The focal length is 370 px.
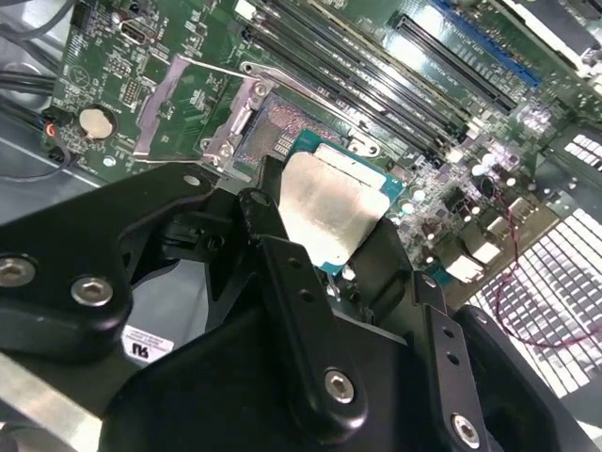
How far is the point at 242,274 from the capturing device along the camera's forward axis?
96 mm

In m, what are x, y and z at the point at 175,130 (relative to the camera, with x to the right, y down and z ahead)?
(-0.081, -0.060, 0.242)

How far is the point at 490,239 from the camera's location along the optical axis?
0.850 ft

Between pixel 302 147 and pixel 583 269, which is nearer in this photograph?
pixel 302 147

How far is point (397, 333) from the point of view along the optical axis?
4.27 inches

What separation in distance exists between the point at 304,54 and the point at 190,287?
0.519 ft

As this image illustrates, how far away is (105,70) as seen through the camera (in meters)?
0.222

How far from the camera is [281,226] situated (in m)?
0.106

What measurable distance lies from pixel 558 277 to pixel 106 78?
297 mm

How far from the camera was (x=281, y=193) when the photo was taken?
14.4 centimetres

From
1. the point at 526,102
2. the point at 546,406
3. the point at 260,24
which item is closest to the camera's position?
the point at 546,406

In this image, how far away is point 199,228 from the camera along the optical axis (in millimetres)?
105

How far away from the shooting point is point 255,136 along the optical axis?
0.789 ft

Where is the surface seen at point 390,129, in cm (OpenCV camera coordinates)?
(5.9, -6.0, 24.0)

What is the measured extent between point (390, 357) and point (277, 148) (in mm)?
181

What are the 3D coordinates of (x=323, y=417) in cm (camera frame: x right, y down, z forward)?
(0.4, 3.0, 5.8)

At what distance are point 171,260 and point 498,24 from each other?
0.541ft

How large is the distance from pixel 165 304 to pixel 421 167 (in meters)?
0.188

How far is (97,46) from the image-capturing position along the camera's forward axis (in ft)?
0.706

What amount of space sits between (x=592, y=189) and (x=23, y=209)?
32.9 centimetres

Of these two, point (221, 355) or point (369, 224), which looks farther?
point (369, 224)

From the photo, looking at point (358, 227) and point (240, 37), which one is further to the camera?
point (240, 37)

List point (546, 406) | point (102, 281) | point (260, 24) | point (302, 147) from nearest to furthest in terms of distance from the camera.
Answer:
1. point (102, 281)
2. point (546, 406)
3. point (302, 147)
4. point (260, 24)
